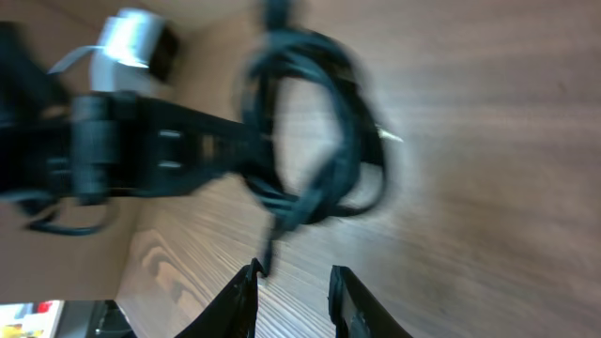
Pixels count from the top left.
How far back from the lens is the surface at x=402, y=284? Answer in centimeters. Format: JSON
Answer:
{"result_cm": 32.0}
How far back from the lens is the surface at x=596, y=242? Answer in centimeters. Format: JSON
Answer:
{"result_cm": 22.9}
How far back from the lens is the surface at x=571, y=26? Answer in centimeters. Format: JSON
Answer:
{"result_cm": 26.9}
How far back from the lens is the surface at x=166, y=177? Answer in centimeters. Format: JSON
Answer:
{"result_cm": 19.7}
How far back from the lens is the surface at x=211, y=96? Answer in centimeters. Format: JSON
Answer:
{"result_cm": 70.6}
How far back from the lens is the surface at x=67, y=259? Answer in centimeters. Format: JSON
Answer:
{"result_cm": 74.6}
